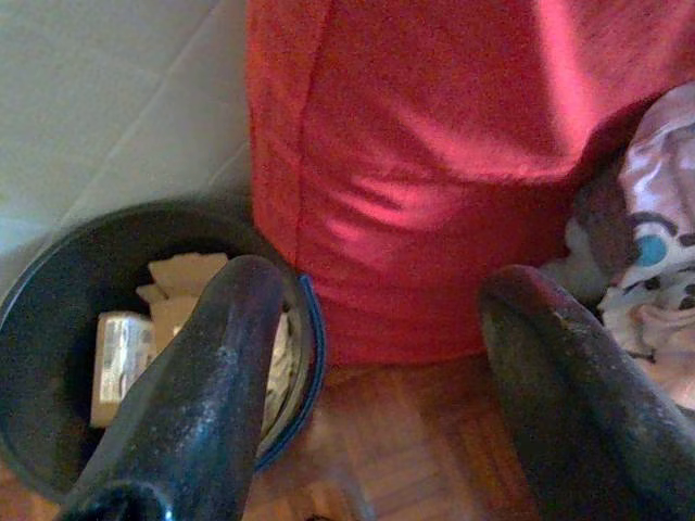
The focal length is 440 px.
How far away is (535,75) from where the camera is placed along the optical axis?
0.677 ft

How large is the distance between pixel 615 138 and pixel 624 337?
178 mm

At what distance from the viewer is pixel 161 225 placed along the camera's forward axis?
488mm

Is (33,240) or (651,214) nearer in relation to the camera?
(651,214)

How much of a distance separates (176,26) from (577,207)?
0.386m

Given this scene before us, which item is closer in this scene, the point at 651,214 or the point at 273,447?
the point at 651,214

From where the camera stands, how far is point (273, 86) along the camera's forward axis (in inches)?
9.60

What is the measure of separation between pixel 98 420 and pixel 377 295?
13.81 inches

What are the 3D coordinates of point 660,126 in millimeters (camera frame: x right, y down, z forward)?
(246, -105, 336)

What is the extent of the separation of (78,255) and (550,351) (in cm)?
51.3

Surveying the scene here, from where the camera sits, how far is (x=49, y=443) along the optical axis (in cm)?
43.3

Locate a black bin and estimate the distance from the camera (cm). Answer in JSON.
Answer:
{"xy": [54, 282], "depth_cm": 46.5}

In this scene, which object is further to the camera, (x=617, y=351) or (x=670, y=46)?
(x=670, y=46)

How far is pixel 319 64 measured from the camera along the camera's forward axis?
0.689ft

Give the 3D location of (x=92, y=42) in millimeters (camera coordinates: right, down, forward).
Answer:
(-178, -154, 308)

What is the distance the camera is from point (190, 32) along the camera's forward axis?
1.069ft

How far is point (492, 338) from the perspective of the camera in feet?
0.318

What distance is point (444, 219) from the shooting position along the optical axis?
38.3 centimetres
